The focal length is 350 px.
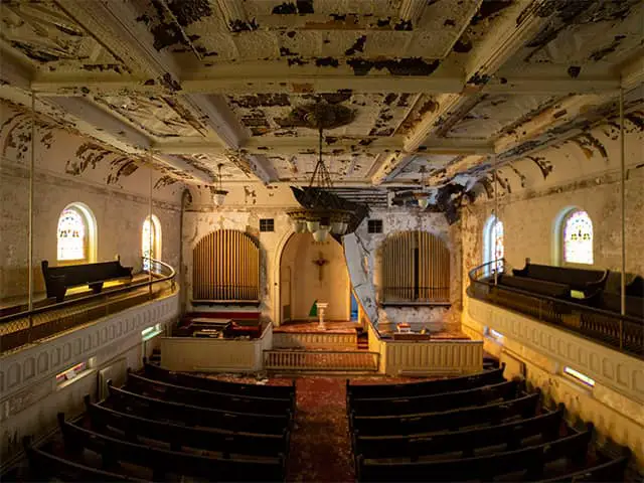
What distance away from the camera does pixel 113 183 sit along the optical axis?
9391 millimetres

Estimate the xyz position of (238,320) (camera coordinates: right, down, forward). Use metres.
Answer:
(-3.13, 2.98, 13.12)

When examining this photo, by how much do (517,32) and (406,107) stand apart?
2.42 m

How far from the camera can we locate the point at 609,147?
261 inches

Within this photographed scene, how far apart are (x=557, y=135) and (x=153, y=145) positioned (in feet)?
26.2

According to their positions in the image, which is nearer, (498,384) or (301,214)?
(301,214)

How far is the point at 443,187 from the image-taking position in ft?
40.5

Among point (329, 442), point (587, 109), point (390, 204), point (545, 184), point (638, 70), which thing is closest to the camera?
point (638, 70)

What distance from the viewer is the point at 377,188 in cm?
1218

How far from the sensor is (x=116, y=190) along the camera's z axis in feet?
31.4

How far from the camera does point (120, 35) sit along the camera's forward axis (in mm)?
3047

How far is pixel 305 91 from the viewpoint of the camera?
4.04 meters

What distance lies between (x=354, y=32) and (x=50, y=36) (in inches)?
116

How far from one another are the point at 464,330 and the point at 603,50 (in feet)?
36.5

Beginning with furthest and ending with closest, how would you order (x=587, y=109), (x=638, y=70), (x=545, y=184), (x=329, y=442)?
(x=545, y=184), (x=329, y=442), (x=587, y=109), (x=638, y=70)

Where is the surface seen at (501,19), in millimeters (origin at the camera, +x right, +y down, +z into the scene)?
(1612, -1991, 3121)

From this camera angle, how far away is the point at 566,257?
8383 millimetres

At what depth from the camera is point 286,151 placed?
23.9 ft

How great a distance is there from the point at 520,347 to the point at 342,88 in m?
8.44

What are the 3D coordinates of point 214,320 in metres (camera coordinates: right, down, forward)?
(-3.73, 2.75, 12.10)

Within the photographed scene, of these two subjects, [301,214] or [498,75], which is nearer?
[498,75]

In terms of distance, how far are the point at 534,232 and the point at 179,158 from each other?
9.42 meters

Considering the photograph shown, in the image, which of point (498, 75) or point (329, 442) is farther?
point (329, 442)
